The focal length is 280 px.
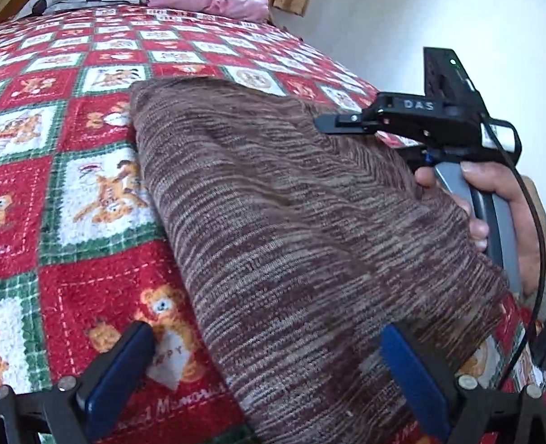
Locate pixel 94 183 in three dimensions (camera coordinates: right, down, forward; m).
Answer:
(-0.096, -0.023, 0.127)

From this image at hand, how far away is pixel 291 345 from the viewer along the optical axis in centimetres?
8.4

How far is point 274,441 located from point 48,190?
6.21 inches

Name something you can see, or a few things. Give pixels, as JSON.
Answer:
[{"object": "white wall", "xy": [478, 5]}, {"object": "brown striped knit garment", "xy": [289, 226]}]

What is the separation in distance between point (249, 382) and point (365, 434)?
48mm

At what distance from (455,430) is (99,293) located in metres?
0.129

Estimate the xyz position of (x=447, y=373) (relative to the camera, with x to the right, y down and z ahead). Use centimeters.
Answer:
(5.5, 4.6, 6.4)

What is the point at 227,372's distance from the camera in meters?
0.084

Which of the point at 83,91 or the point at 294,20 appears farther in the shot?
the point at 294,20

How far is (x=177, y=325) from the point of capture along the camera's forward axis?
100mm

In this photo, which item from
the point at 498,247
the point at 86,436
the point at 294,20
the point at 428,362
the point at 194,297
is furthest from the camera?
the point at 294,20

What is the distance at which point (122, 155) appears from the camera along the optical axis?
0.147 meters

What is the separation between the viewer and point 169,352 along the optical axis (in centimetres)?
9.1

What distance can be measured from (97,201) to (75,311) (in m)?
0.059

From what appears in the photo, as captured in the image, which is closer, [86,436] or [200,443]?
[86,436]

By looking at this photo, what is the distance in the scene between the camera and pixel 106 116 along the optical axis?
169 millimetres

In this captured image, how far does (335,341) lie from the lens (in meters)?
0.088

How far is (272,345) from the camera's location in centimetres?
8.4
